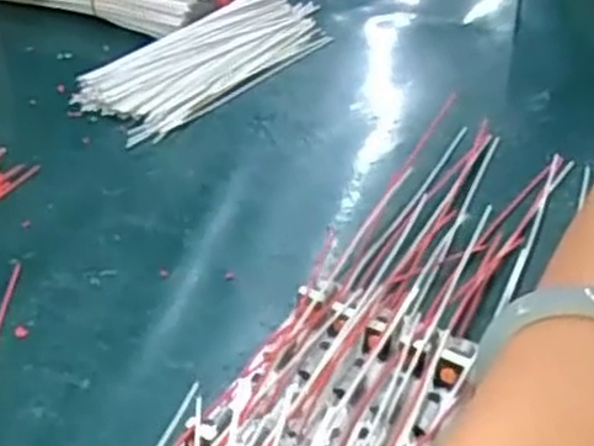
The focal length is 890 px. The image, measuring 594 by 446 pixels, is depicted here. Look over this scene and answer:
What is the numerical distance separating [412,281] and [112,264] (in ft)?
0.419

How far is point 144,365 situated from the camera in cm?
34.2

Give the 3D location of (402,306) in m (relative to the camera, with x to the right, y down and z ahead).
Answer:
(0.041, 0.032, 0.357)

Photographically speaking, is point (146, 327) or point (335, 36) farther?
point (335, 36)

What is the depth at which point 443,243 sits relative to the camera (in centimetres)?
39.4

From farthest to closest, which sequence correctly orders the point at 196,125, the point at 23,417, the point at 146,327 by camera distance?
the point at 196,125
the point at 146,327
the point at 23,417

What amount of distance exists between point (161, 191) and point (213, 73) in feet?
0.341

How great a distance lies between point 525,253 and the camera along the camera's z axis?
39.5cm

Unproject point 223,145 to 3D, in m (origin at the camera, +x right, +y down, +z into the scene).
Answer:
(-0.038, -0.039, 0.455)

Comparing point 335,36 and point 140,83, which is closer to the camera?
point 140,83

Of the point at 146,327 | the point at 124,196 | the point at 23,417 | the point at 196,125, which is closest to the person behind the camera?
the point at 23,417

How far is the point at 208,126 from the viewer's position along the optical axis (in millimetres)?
470

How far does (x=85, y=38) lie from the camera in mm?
546

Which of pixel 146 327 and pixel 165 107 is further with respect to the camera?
pixel 165 107

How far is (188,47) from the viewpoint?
0.509 meters

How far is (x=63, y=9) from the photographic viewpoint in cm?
55.6

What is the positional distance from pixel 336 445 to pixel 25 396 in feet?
0.374

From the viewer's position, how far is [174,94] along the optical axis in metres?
0.481

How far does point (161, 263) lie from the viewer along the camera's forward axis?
0.389m

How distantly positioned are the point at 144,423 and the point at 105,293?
0.233 ft

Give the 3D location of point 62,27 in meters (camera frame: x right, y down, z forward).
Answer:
(-0.149, -0.124, 0.555)

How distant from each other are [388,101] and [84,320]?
8.70 inches

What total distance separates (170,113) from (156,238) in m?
0.096
